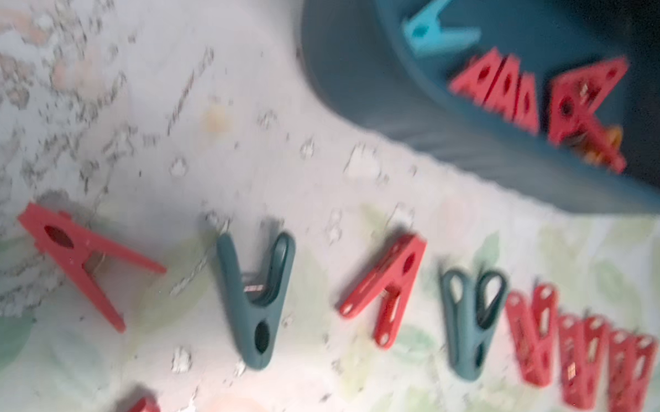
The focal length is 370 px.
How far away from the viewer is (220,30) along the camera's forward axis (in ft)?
0.538

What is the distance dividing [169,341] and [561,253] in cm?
24.8

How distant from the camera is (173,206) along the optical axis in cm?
14.8

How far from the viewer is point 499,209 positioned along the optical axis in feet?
0.816

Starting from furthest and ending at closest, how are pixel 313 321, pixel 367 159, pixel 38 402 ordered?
pixel 367 159 → pixel 313 321 → pixel 38 402

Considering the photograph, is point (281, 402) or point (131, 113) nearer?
point (131, 113)

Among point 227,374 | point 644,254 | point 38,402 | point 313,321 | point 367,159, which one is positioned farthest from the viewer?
point 644,254

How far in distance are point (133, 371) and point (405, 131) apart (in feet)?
0.501

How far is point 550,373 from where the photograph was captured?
247 millimetres

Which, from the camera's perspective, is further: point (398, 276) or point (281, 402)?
point (398, 276)

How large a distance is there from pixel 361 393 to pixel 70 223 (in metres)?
0.157

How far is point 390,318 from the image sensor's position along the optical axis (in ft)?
0.638

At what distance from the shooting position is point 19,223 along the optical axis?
0.358ft

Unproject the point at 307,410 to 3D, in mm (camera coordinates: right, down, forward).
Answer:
(-11, 93, 177)

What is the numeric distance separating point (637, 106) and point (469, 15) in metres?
0.123

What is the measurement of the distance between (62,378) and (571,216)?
0.301 metres

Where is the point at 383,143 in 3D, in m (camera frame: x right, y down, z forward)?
(0.025, -0.029, 0.207)

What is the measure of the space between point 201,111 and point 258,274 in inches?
2.87

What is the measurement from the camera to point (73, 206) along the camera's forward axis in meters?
0.128

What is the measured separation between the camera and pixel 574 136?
25.5 centimetres

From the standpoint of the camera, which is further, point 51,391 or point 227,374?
point 227,374

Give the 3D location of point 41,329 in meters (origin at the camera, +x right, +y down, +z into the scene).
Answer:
(-0.110, 0.044, 0.119)

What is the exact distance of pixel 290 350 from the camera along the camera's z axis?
0.569 feet
